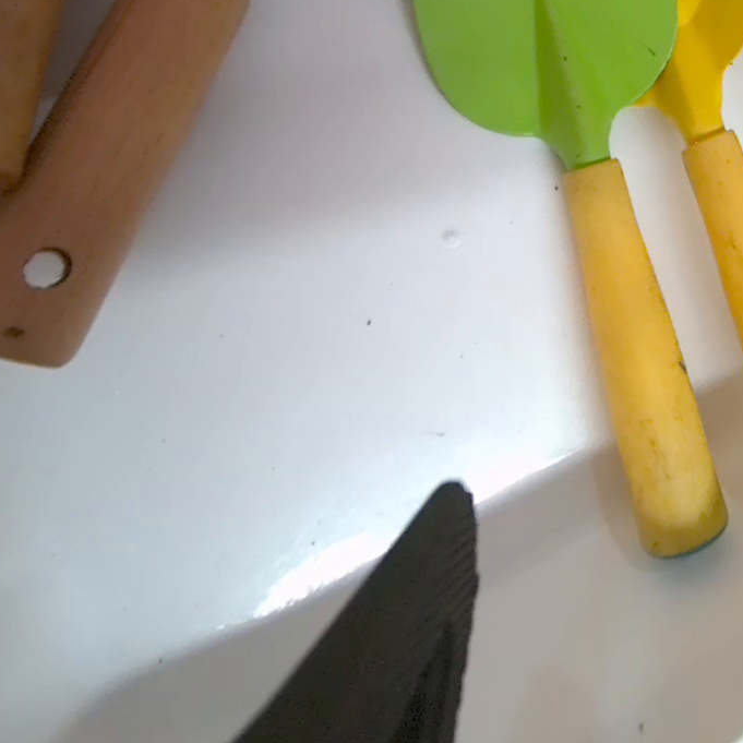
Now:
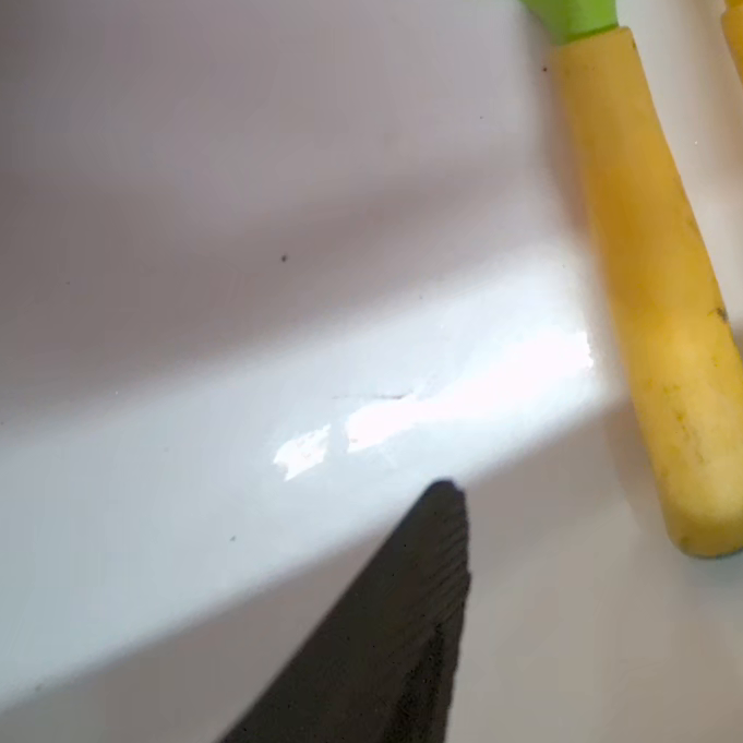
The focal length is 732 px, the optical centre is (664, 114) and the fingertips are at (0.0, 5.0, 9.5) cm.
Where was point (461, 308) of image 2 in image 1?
[491, 365]
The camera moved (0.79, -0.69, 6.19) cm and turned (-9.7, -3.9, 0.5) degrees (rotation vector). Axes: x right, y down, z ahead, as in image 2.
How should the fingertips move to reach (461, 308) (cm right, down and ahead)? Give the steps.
Match in image 1: (491, 365)
Lens distortion: small
With the camera's turn undone = (491, 365) rotated by (9.7, 3.9, -0.5) degrees = (551, 232)
Disparity in x = 551 − 461 = 90 px
Pixels from centre = 551 − 664 = -113 px
Depth = (focal length × move right − pixels from centre × move ahead) ÷ disparity = (732 × 0.79 − (-113) × 6.19) ÷ 90 = (578.28 − (-699.47)) ÷ 90 = 1277.75 ÷ 90 = 14.2 cm
Right of the camera ≈ -4.0 cm
Down from the camera ≈ 3.5 cm
From the fingertips = (right, down, depth) − fingertips = (-4.0, 3.5, 14.2) − (0.0, 5.0, 9.5) = (-4.0, -1.5, 4.7) cm
Between the fingers? no
